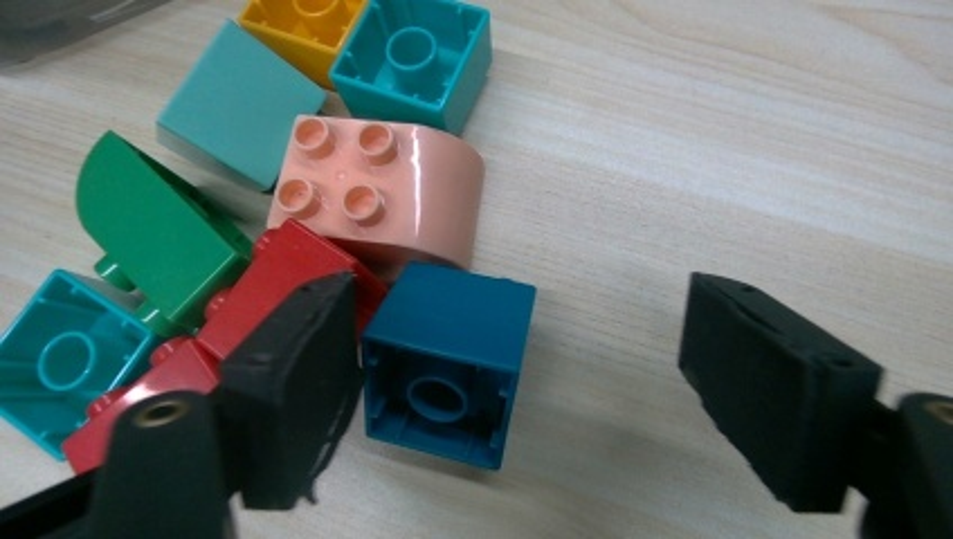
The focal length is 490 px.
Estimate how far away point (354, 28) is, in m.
0.125
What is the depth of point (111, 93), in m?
0.155
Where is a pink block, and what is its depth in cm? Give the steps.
Position in the image: (378, 180)
Edge pixels: (279, 182), (476, 215)
Size in pixels = sqrt((476 - 279)**2 + (215 - 182)**2) = 200 px
Actual size ~ 4.8 cm
Distance from the camera = focal length * actual size / size in pixels = 490 * 4.8 / 200 = 11.8 cm
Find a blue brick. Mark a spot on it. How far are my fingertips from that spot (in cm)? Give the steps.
Where the fingertips would meet: at (513, 306), depth ~ 11.2 cm
Blue brick: at (446, 335), depth ~ 8.5 cm
Ahead = object depth - fingertip depth = 8.5 - 11.2 = -2.7 cm
Right of the fingertips ~ -1.4 cm
Down from the fingertips ~ 0.3 cm
Total distance = sqrt(ahead**2 + right**2 + down**2) = sqrt((-2.7)**2 + (-1.4)**2 + 0.3**2) = 3.1 cm
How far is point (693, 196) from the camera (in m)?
0.130
